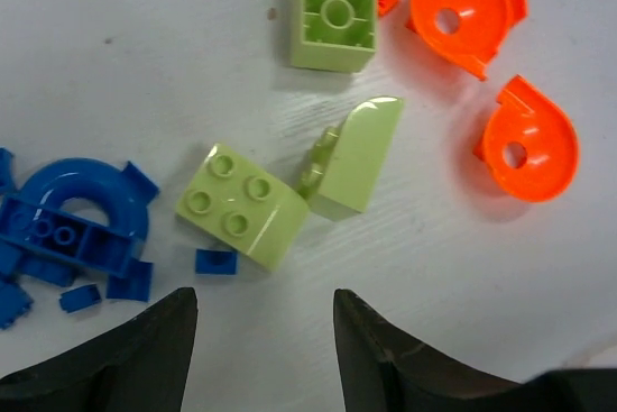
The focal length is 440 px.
Q: If the arm adds an item to the right end of the row formed by the light green brick at (333, 31) and the orange disc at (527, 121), which one does it go next to, the orange disc or the light green brick at (333, 31)? Return JSON.
A: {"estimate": "the orange disc"}
Q: Which image half, right or left, should the arm drop a lid in so it shares a side with the orange disc? Return JSON.
A: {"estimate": "right"}
